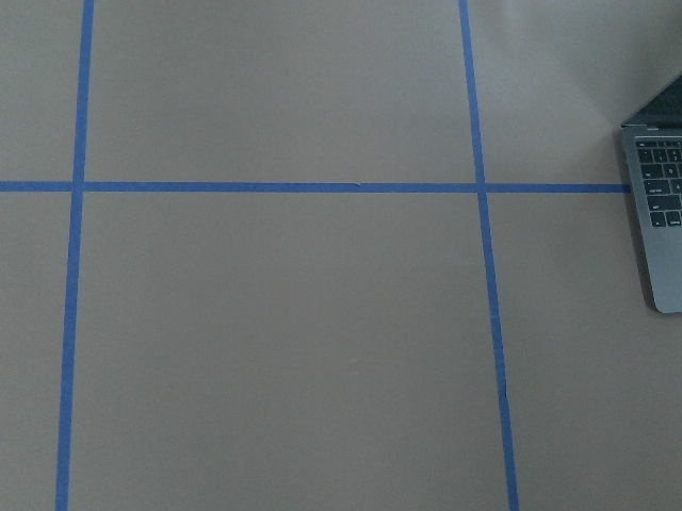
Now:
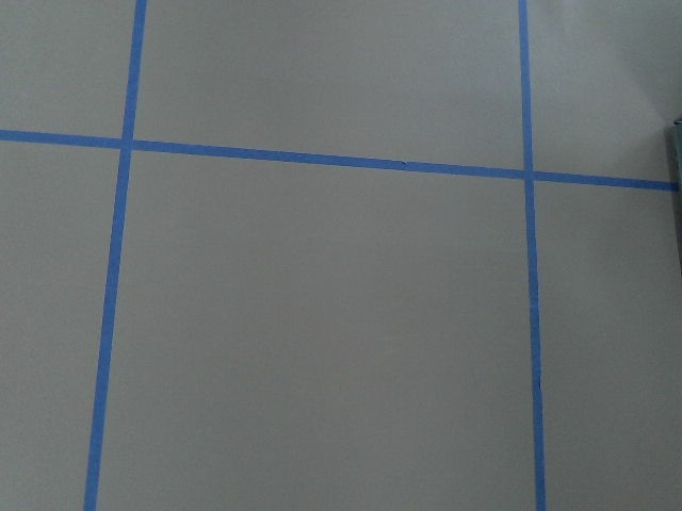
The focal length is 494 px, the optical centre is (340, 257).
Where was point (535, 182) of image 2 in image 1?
[488, 194]
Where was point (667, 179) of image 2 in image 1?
[619, 182]
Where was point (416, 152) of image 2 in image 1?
[368, 173]
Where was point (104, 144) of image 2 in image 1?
[55, 187]
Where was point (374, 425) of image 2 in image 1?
[343, 448]
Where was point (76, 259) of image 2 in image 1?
[32, 304]
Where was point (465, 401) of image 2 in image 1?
[432, 418]
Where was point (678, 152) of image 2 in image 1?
[627, 155]
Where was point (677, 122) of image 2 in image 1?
[624, 126]
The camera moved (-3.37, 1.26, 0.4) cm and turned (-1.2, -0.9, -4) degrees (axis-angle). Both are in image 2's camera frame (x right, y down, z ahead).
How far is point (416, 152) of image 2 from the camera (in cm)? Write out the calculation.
In image 1: (368, 173)
Lens distortion: small
Without the rotation = (368, 173) rotated by (1.2, 0.9, 4) degrees = (382, 165)
Shift in x = 382 - 416 = -34 px
Pixels from centre = 382 - 340 = 42 px
Depth = (focal length * move right - pixels from centre * move ahead) / shift = (494 * (-3.37) - 42 * 0.4) / (-34) = (-1664.78 - 16.8) / (-34) = -1681.58 / (-34) = 49.5 cm
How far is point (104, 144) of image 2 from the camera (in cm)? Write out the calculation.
In image 1: (55, 187)
Lens distortion: small
Without the rotation = (55, 187) rotated by (1.2, 0.9, 4) degrees = (70, 158)
Shift in x = 70 - 104 = -34 px
Pixels from centre = 70 - 340 = -270 px
Depth = (focal length * move right - pixels from centre * move ahead) / shift = (494 * (-3.37) - (-270) * 0.4) / (-34) = (-1664.78 - (-108)) / (-34) = -1556.78 / (-34) = 45.8 cm
